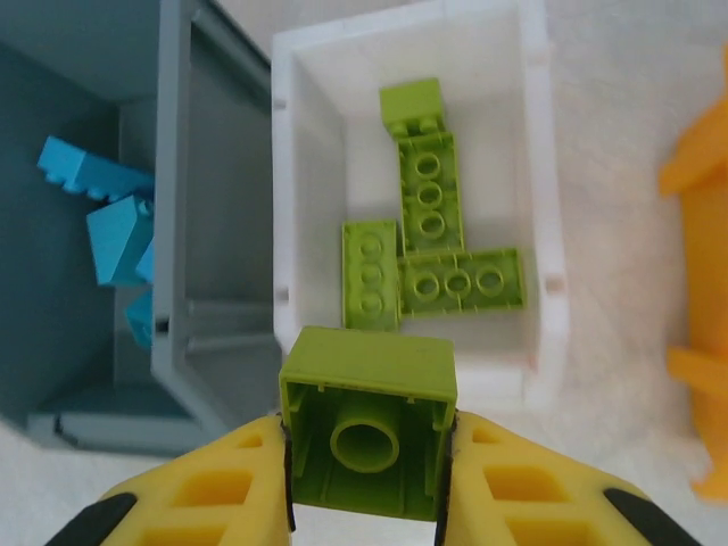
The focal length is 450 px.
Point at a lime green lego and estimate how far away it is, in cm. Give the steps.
Pixel: (367, 397)
Edge pixels: (353, 510), (374, 332)
Apparent size = sqrt((374 - 353)^2 + (510 - 332)^2) = 179 px
True size ≈ 3.8 cm
Distance = focal length * true size / apparent size = 450 * 3.8 / 179 = 9.6 cm
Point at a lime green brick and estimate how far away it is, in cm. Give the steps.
Pixel: (413, 110)
Edge pixels: (381, 114), (441, 103)
Apparent size = sqrt((441 - 381)^2 + (114 - 103)^2) = 61 px
True size ≈ 3.2 cm
Distance = focal length * true size / apparent size = 450 * 3.2 / 61 = 23.6 cm
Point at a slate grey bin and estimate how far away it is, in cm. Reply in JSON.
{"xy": [134, 101], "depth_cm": 31.5}
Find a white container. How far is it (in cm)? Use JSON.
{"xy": [484, 46], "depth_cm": 20.4}
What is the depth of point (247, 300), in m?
0.219
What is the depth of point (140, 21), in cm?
23.3
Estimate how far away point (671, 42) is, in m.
0.231
